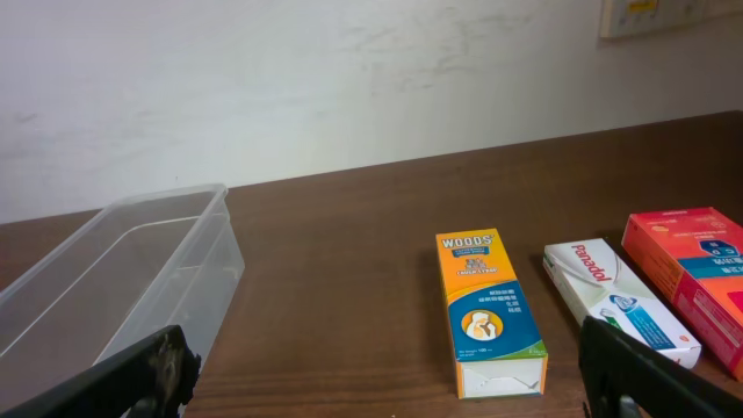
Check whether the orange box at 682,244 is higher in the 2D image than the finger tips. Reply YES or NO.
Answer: YES
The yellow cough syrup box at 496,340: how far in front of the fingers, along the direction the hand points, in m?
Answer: 0.111 m
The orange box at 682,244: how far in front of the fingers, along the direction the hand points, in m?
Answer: 0.184 m
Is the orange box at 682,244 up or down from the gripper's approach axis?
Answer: down
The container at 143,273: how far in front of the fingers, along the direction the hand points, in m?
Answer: 0.283 m
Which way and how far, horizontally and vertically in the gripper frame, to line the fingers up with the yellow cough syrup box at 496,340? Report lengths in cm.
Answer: right 8.1 cm, down 10.5 cm
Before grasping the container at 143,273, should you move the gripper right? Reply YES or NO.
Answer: NO
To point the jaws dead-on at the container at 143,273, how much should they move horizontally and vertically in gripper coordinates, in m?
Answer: left 0.258 m, down 0.174 m
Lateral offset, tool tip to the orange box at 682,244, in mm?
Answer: right 245 mm
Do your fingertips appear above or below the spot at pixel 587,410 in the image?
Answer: above
